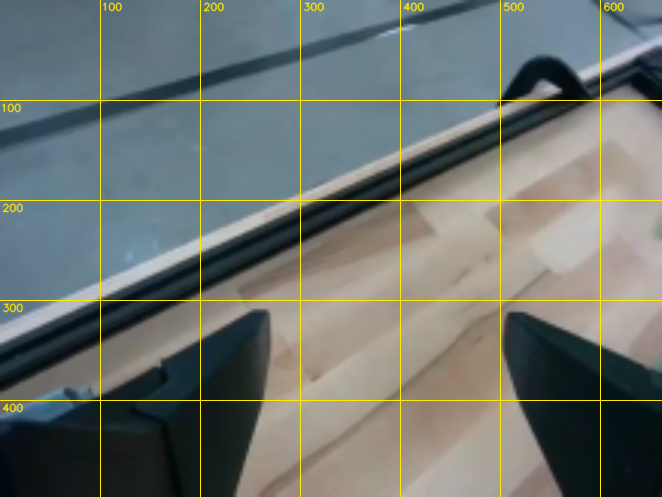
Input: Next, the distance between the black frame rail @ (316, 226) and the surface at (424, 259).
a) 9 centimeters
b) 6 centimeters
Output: a
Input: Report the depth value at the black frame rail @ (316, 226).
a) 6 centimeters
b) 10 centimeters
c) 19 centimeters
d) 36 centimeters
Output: d
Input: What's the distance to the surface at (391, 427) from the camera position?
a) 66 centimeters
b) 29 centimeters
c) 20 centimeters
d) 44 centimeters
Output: b
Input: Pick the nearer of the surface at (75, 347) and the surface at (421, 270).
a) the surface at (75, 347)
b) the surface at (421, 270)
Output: a
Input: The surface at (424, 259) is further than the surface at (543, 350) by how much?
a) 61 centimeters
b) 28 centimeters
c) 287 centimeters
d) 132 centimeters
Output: b
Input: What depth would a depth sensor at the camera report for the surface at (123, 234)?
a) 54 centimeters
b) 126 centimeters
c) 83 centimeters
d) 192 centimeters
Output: b
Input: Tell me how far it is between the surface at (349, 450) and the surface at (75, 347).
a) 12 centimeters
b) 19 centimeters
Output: b
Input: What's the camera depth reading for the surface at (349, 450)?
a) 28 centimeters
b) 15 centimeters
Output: a
